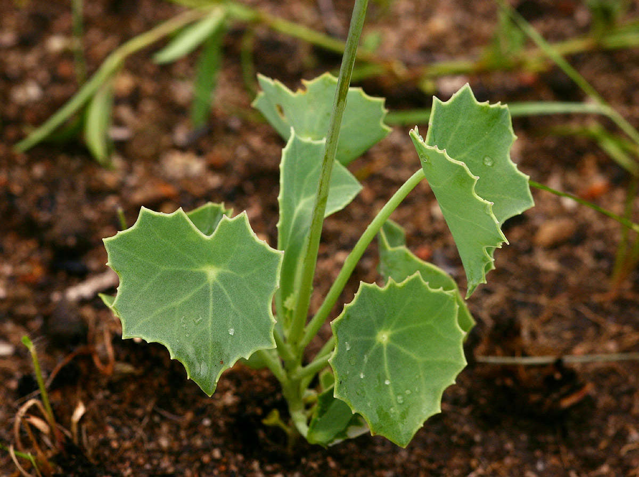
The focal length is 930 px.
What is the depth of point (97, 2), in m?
0.460
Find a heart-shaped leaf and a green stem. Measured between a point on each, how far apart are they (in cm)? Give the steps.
Heart-shaped leaf: at (196, 290), depth ~ 22.9 cm
Green stem: at (513, 111), depth ~ 36.8 cm
Offset across the image ~ 12.5 cm
Depth offset = 36.8 - 22.9 = 13.9 cm
Distance = sqrt(offset across the image**2 + depth offset**2) = sqrt(12.5**2 + 13.9**2) = 18.7 cm
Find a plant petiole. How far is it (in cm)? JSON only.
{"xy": [357, 256], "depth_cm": 24.6}
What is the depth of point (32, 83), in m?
0.417
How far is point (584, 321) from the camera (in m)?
0.345
